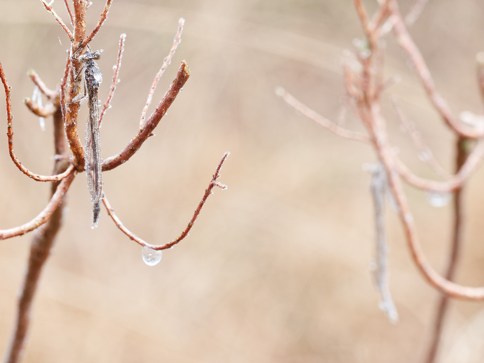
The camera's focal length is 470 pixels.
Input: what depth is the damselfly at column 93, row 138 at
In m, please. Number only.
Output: 0.099
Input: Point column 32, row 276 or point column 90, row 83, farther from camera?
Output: point column 32, row 276
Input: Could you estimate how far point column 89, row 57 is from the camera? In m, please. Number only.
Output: 0.092
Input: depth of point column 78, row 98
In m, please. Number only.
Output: 0.094
